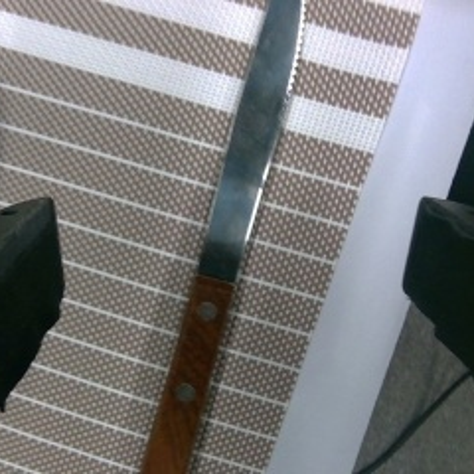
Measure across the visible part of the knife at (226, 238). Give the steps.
Real size: about 1.3 cm
Edges: (207, 233), (246, 243)
Apparent size = sqrt((246 - 207)^2 + (243 - 233)^2) = 40 px
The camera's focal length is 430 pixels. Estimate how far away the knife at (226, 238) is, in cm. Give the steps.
Distance = focal length * real size / apparent size = 430 * 1.3 / 40 = 14.0 cm
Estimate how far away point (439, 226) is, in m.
0.091
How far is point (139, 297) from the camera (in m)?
0.147
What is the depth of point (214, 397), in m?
0.149
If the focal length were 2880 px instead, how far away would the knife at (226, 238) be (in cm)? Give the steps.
Distance = focal length * real size / apparent size = 2880 * 1.3 / 40 = 93.6 cm
